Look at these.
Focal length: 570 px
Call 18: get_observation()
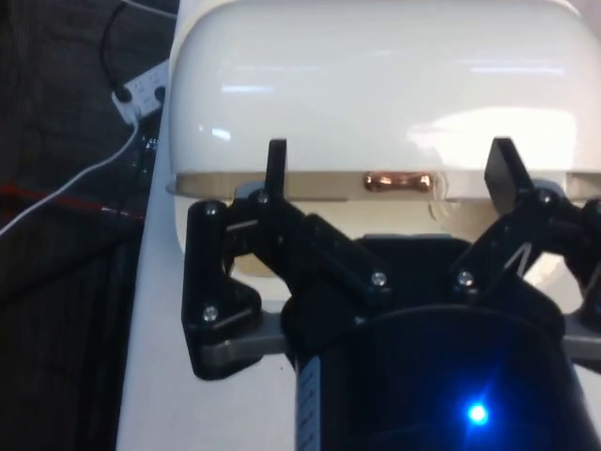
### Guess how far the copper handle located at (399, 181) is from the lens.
~35.5 cm.

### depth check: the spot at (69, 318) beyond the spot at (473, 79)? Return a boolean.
True

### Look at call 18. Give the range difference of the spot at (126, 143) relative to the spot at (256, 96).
~106.0 cm.

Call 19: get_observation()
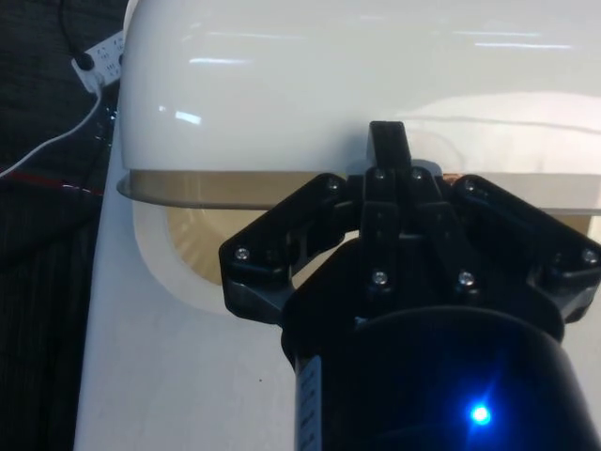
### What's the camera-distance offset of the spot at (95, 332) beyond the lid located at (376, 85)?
~31.6 cm.

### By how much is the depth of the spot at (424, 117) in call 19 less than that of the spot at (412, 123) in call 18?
7.8 cm.

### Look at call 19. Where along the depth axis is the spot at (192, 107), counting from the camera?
~27.4 cm.

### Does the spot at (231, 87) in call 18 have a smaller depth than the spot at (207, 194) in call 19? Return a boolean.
False

